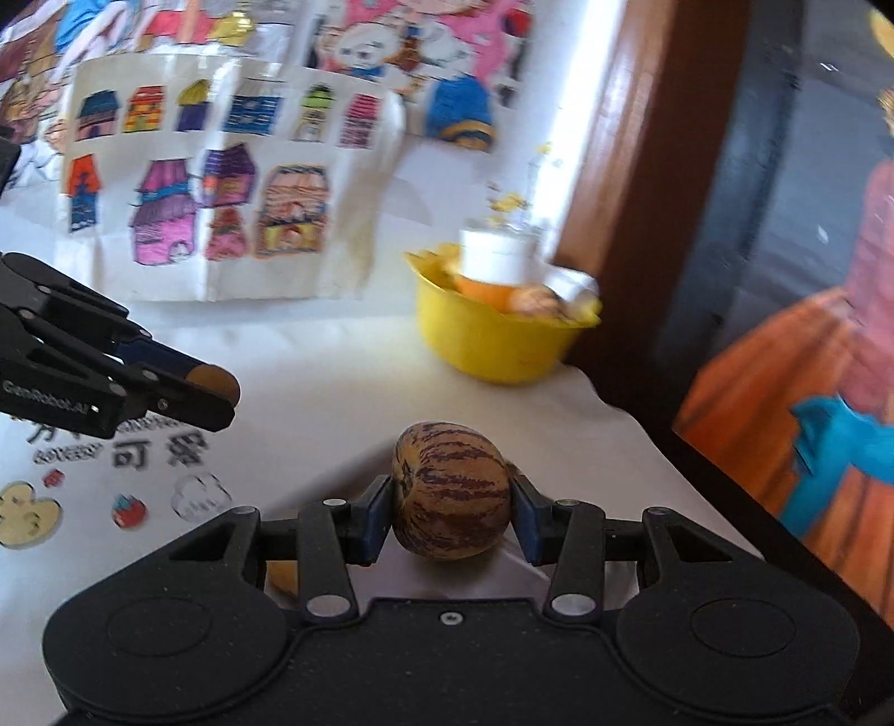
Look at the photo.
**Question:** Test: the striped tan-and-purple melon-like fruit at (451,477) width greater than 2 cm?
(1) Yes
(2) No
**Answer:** (1) Yes

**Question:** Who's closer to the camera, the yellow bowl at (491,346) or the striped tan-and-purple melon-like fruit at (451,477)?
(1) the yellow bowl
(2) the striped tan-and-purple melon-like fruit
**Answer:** (2) the striped tan-and-purple melon-like fruit

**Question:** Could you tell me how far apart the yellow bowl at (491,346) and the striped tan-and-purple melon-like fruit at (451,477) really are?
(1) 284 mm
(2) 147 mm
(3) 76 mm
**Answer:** (1) 284 mm

